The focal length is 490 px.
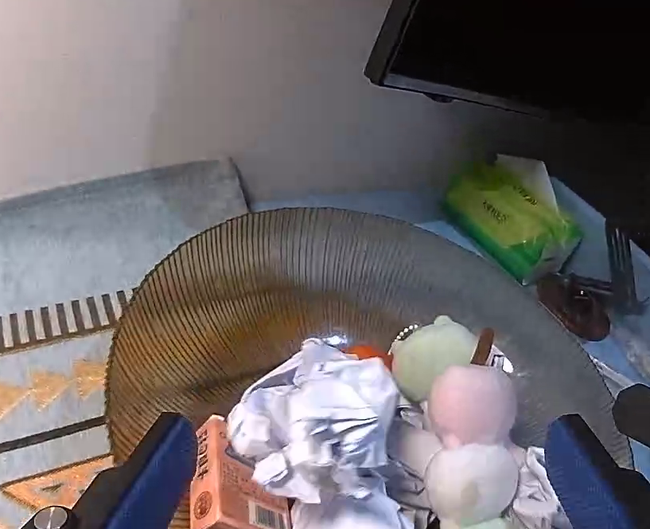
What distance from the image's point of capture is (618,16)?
12.34 inches

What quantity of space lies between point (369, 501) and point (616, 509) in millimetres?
128

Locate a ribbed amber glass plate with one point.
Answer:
[244, 295]

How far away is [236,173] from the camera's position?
388 millimetres

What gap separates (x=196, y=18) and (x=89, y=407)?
0.244 meters

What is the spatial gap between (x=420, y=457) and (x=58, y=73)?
299 mm

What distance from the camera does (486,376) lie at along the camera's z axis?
0.208 metres

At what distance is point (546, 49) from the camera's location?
1.016 ft

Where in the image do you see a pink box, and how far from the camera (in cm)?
(231,493), 18.1 cm

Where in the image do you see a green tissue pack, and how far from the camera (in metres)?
[511,218], 0.464 metres

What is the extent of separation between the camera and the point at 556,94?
0.355m

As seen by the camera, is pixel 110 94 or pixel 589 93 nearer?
pixel 110 94

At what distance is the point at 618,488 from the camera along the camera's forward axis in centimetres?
7.6

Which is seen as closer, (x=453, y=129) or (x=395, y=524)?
(x=395, y=524)

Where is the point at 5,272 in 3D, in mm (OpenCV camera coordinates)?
(-213, 3, 274)

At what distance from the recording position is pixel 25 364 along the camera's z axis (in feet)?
0.772

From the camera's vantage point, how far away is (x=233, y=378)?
0.273m

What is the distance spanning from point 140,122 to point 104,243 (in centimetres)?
8.8

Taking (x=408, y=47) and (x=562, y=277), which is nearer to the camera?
(x=408, y=47)

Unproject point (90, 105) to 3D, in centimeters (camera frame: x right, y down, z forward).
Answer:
(-15.6, -10.5, 28.4)

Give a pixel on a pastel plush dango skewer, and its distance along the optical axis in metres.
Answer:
[470, 447], 0.197 metres
